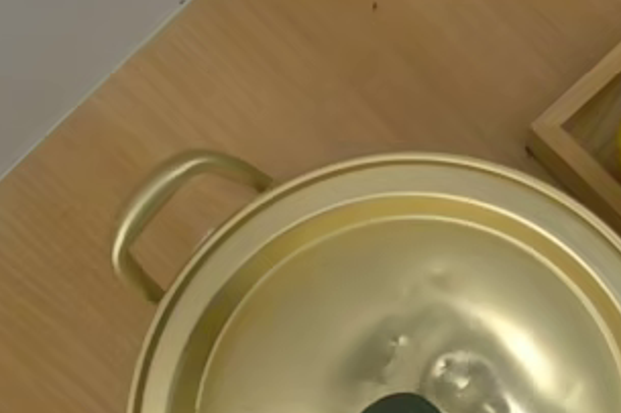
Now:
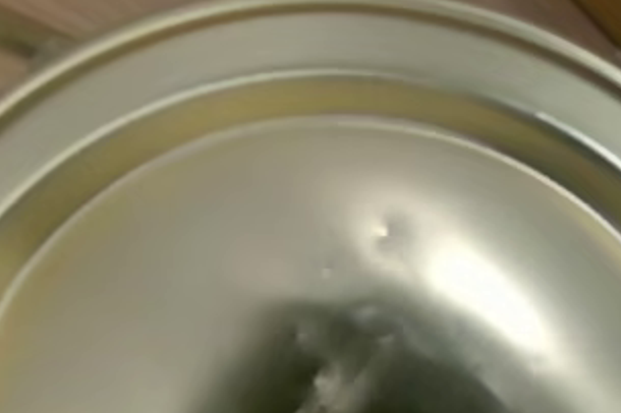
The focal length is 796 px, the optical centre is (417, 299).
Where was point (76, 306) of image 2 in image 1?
[265, 316]
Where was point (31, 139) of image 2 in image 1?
[255, 226]
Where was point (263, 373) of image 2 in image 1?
[364, 354]
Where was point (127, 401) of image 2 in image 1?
[287, 369]
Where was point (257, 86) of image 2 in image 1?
[371, 203]
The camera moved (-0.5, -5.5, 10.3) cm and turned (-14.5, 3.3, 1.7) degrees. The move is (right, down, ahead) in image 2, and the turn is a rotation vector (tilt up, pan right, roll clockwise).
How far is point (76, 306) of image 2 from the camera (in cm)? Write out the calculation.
Match in image 1: (265, 316)
Lens distortion: small
With the camera's turn undone = (265, 316) rotated by (14.5, -3.3, -1.7) degrees = (209, 115)
Disparity in y = 115 - 306 = -191 px
Pixels from centre = 115 - 299 = -184 px
Depth = (focal length * move down - pixels from centre * move ahead) / disparity = (796 * (-5.5) - (-184) * 10.3) / (-191) = (-4378 - (-1895.2)) / (-191) = -2482.8 / (-191) = 13.0 cm
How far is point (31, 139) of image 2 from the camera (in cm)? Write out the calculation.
Match in image 1: (255, 226)
Lens distortion: small
With the camera's turn undone = (255, 226) rotated by (14.5, -3.3, -1.7) degrees = (190, 17)
Disparity in x = 190 - 31 = 159 px
Pixels from centre = 190 - 417 = -227 px
Depth = (focal length * move right - pixels from centre * move ahead) / disparity = (796 * (-0.5) - (-227) * 10.3) / 159 = (-398 - (-2338.1)) / 159 = 1940.1 / 159 = 12.2 cm
